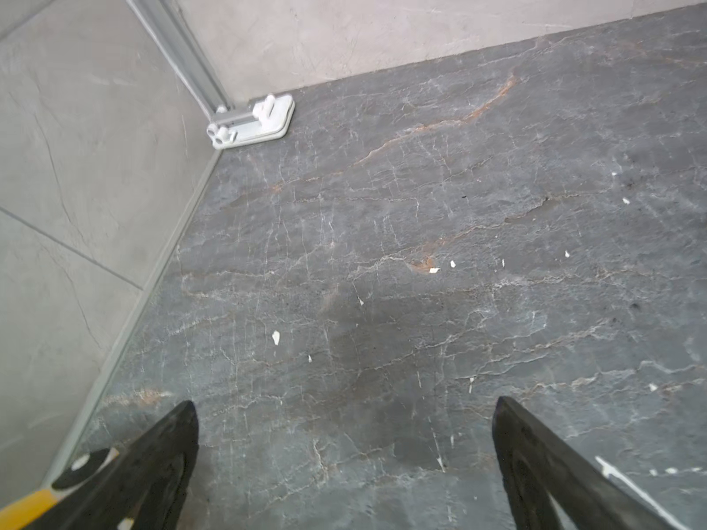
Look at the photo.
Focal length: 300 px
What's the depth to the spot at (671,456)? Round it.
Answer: approx. 0.15 metres
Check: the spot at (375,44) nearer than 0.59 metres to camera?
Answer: yep
